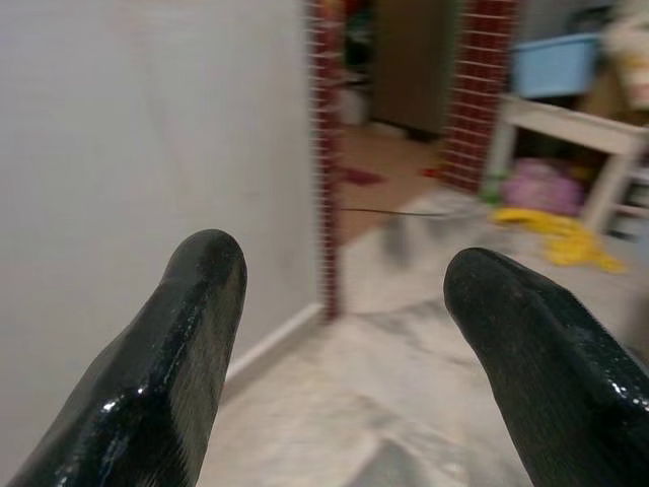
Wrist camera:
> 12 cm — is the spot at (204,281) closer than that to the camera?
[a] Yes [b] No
[a]
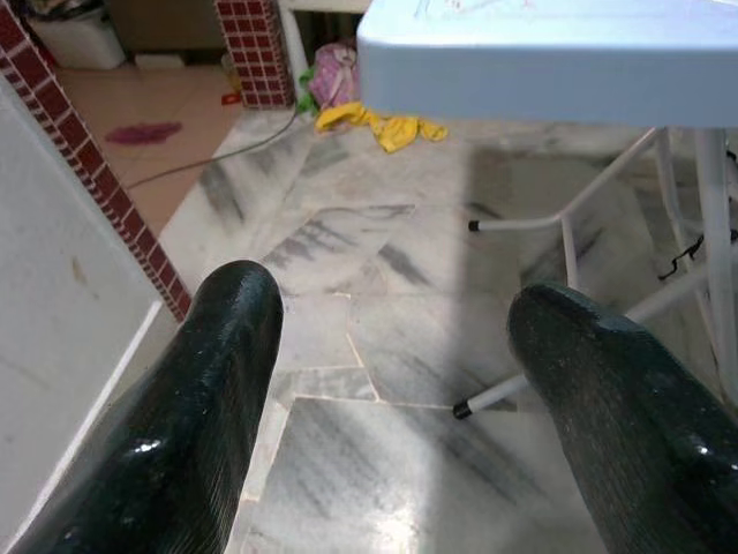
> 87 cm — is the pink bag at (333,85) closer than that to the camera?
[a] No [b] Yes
[a]
